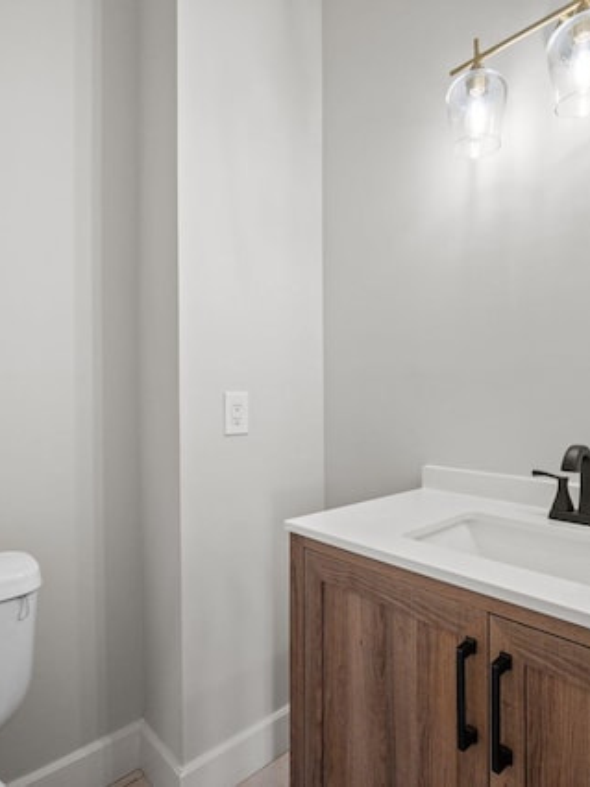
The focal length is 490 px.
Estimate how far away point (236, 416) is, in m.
1.421
